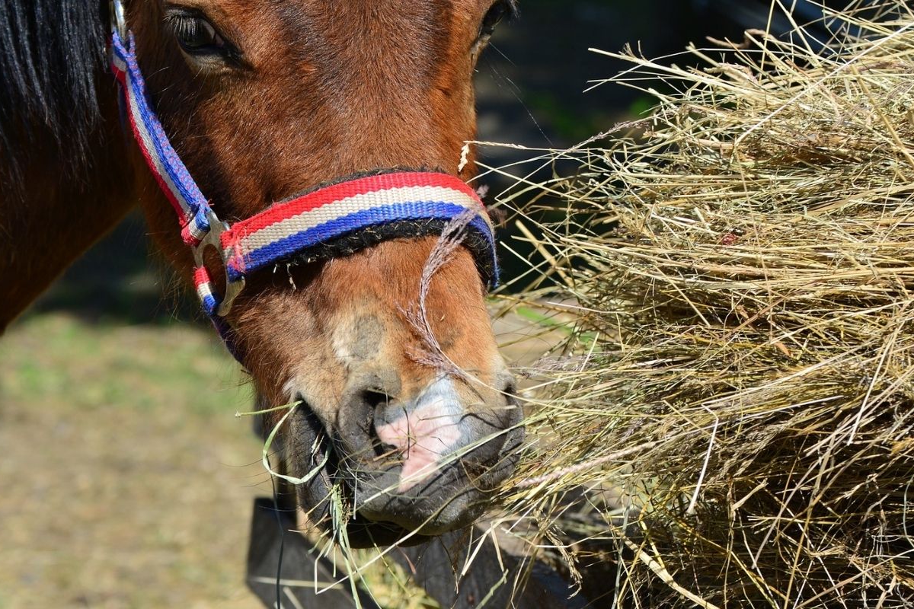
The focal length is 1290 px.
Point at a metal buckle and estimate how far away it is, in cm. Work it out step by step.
Location: (221, 256)
Edges: (207, 212), (228, 314)
Apparent size = sqrt((228 - 207)^2 + (314 - 212)^2) = 104 px
Actual size: about 6.0 cm
Depth = focal length * actual size / apparent size = 1290 * 6.0 / 104 = 74.4 cm
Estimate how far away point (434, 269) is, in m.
0.696
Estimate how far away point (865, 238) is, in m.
0.666
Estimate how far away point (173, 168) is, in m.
0.758
